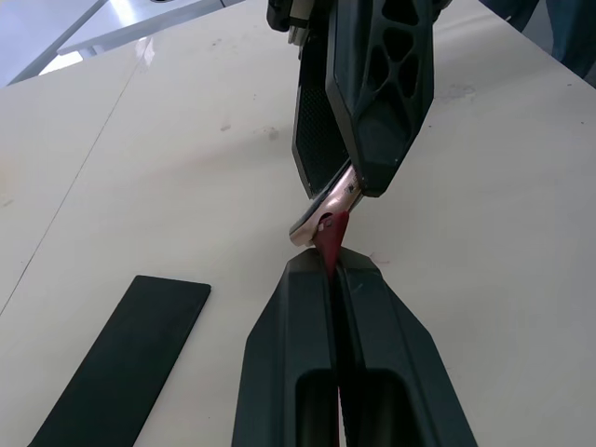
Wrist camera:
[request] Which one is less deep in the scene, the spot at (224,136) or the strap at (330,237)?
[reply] The strap at (330,237) is in front.
